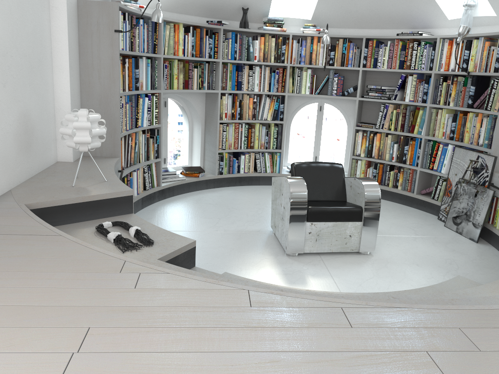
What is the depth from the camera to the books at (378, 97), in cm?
565.1
